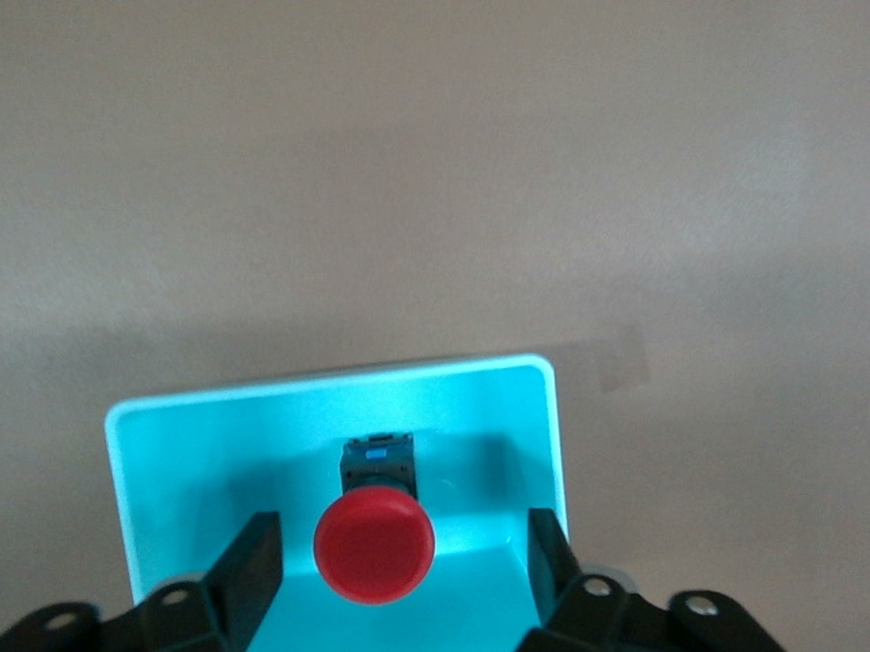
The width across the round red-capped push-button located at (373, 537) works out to thirty-six millimetres.
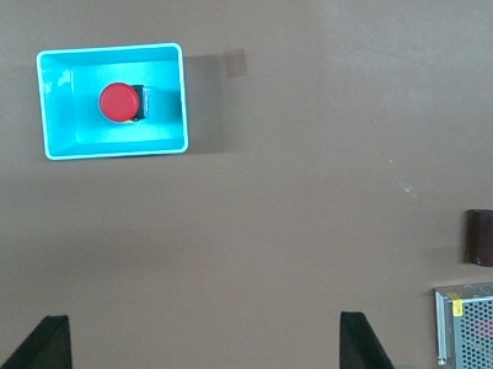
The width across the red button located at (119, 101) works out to thirty-eight millimetres.
